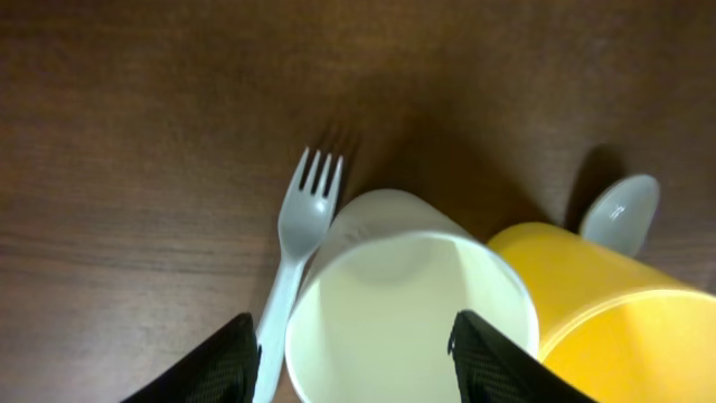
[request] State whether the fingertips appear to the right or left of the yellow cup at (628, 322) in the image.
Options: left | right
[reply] left
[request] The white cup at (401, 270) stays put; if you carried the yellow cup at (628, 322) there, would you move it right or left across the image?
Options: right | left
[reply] left
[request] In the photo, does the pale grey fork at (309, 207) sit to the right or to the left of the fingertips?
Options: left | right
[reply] left
